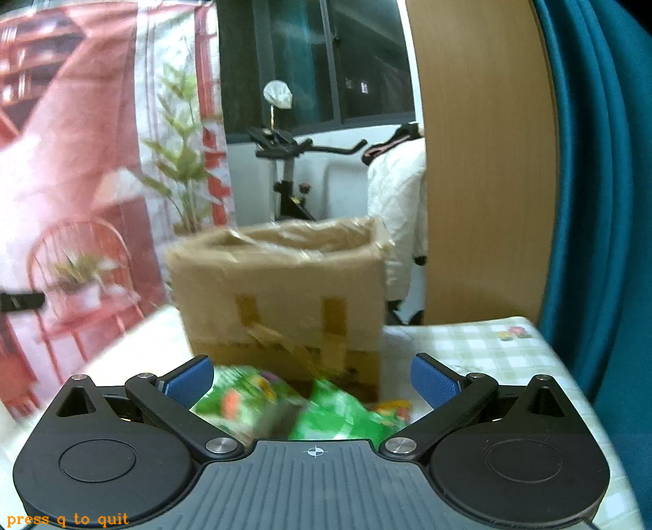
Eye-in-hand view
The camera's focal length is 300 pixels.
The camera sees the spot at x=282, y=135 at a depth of 145.1 centimetres.
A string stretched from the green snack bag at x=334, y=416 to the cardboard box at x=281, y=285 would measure 16.5 centimetres.
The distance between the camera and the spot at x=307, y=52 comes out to 157.9 centimetres.
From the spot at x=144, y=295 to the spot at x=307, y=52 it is 176.1 centimetres.
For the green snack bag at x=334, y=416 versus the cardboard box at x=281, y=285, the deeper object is the cardboard box.
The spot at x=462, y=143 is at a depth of 58.0 centimetres.
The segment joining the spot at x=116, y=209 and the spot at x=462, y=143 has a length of 112.6 centimetres.
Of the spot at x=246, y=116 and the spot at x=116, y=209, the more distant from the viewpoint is the spot at x=246, y=116.
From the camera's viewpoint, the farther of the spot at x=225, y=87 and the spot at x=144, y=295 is the spot at x=225, y=87.
